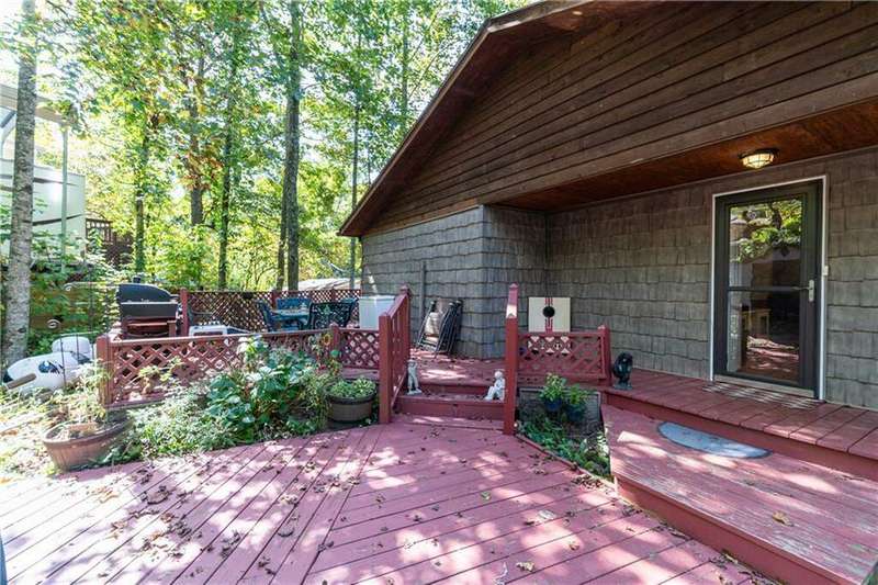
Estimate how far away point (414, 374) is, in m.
4.445
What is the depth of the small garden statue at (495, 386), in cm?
412.9
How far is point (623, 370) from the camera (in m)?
4.074
